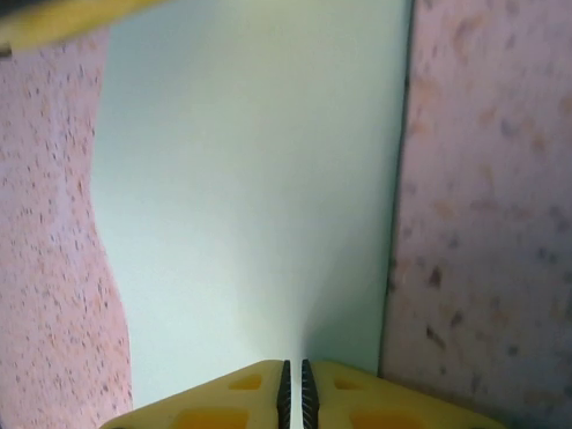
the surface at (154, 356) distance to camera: 14.3 centimetres
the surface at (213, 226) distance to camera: 11.1 centimetres
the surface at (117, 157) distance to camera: 13.9 centimetres
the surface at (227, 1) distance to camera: 9.5 centimetres
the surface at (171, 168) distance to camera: 11.9 centimetres
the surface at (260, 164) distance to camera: 9.7 centimetres
